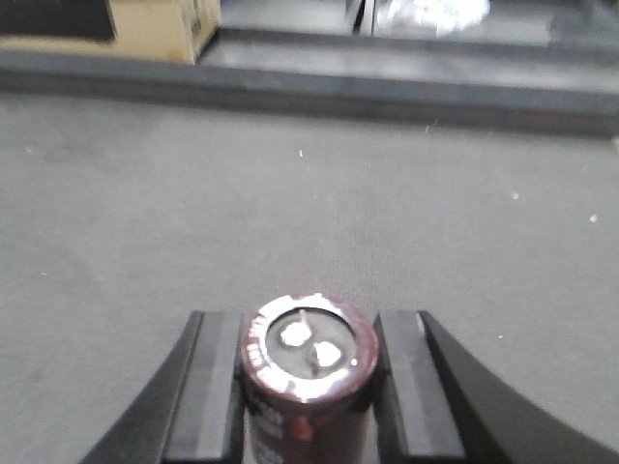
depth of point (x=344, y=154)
72 centimetres

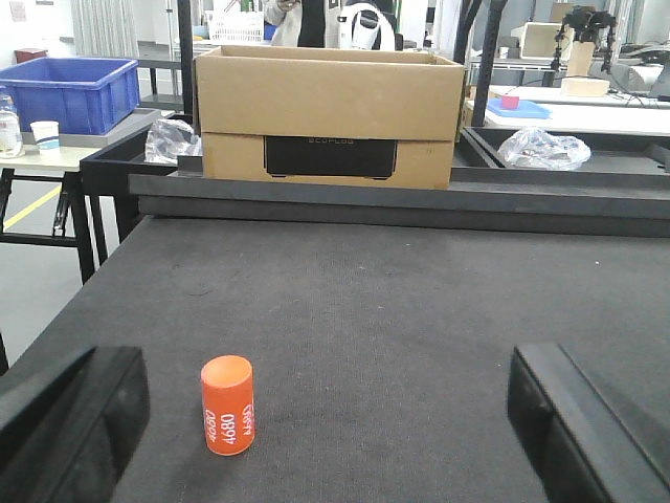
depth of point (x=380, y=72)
89 centimetres

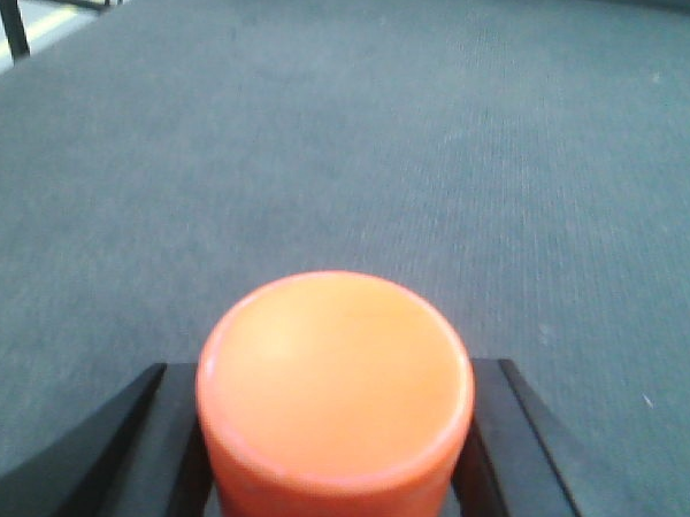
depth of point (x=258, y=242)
22 centimetres

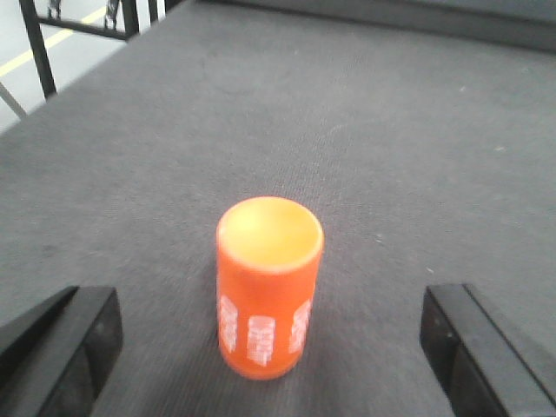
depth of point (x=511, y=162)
37 centimetres

